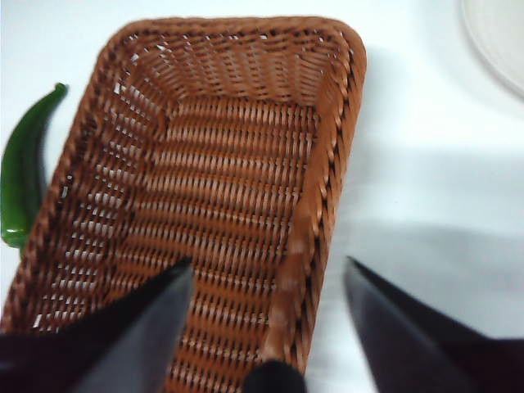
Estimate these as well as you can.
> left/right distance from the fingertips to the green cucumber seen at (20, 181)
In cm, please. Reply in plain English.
For the fingers to line up with the green cucumber seen at (20, 181), the hand should shift 20.3 cm to the left.
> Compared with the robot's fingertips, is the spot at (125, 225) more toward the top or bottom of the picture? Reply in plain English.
The spot at (125, 225) is nearer the top of the picture than the robot's fingertips.
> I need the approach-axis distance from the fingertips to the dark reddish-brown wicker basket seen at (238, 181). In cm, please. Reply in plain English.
Only counting the approach direction, the dark reddish-brown wicker basket seen at (238, 181) is forward of the fingertip plane by 15.2 cm.
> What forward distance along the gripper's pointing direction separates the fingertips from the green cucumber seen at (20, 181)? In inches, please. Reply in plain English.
To be level with the green cucumber seen at (20, 181), the gripper must still advance 7.2 in.
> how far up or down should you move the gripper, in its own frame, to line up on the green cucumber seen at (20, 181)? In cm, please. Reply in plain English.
The TCP, moving up or down in the gripper's own frame to center on the green cucumber seen at (20, 181), needs to go 2.7 cm down.
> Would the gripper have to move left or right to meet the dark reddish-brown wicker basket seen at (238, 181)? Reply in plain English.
Horizontally, the dark reddish-brown wicker basket seen at (238, 181) is offset from the gripper to the left.
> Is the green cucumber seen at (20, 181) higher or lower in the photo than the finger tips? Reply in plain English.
In the photo, the green cucumber seen at (20, 181) appears higher than the finger tips.
